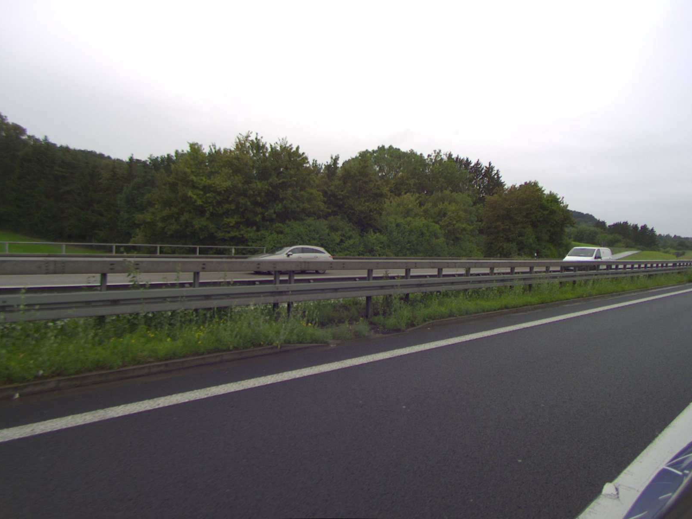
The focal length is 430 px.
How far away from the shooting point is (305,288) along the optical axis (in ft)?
25.8

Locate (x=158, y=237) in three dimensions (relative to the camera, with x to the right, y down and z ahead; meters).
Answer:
(-12.16, -1.38, 27.41)

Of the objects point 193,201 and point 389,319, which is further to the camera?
point 193,201

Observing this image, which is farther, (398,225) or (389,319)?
(398,225)

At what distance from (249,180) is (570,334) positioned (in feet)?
83.1

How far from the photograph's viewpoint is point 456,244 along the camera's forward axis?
42.0 m

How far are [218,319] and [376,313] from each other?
3977mm

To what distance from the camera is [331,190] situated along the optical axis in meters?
35.3

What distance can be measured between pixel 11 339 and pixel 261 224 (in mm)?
25999

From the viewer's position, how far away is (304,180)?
32444 mm

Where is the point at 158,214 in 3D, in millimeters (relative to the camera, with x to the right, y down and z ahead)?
(-12005, -2801, 27120)

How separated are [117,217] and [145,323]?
8039 centimetres

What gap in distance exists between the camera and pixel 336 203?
34917 millimetres

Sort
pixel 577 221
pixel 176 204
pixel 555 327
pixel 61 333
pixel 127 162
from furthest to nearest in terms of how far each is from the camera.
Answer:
1. pixel 127 162
2. pixel 577 221
3. pixel 176 204
4. pixel 555 327
5. pixel 61 333

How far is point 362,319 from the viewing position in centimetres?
947

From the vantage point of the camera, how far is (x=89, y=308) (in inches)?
216

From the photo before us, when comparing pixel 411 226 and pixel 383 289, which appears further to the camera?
pixel 411 226

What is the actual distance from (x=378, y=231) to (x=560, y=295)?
21.3 meters

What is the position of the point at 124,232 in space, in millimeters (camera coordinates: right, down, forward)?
(-39581, -4741, 75266)

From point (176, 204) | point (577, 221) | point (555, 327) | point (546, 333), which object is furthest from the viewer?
point (577, 221)

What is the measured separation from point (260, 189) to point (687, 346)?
2501 centimetres

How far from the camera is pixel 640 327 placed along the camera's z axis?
9277 millimetres

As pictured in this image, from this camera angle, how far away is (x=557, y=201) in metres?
53.7
